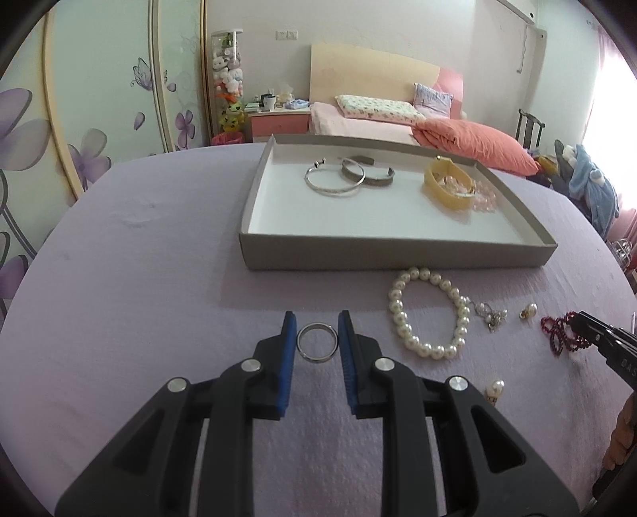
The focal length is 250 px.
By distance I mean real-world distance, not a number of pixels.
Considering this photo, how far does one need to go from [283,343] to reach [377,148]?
0.308 m

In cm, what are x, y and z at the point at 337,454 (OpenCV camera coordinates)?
(1.0, 10.1, 9.7)

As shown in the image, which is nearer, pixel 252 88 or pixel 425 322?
pixel 425 322

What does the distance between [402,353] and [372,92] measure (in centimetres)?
224.4

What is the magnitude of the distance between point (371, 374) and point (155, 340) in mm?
140

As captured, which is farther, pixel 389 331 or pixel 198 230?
pixel 198 230

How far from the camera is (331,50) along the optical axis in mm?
1452

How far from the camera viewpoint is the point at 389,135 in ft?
4.378

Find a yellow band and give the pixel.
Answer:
(448, 189)

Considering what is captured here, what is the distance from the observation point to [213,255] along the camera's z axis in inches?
7.36

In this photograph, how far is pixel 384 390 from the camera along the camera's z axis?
6.8 centimetres

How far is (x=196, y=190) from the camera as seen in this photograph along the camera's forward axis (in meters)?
0.256

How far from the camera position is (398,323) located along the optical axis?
0.151m

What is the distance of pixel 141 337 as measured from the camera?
0.131m

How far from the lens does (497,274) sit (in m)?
0.189

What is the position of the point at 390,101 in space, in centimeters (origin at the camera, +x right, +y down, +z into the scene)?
(62.0, -134.6, 169.8)

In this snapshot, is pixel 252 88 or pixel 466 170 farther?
pixel 252 88

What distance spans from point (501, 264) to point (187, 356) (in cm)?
27.2

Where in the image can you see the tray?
(398, 251)
